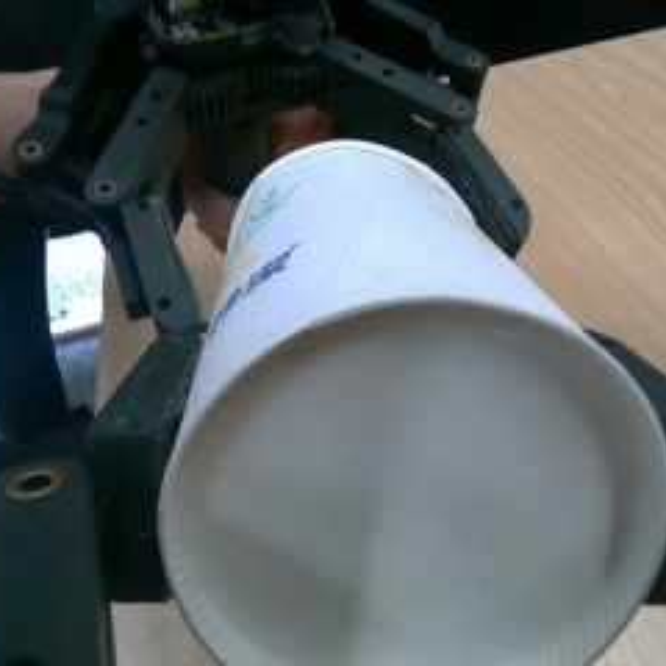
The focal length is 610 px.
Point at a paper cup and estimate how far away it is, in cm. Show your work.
Pixel: (414, 495)
Edges: (190, 403), (647, 403)
Span in the image = 647 - 190 = 457 px
True span ≈ 5.0 cm
Depth = focal length × true span / span in the image = 610 × 5.0 / 457 = 6.7 cm
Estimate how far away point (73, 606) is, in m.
0.051
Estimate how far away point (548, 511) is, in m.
0.071
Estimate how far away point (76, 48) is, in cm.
16.0
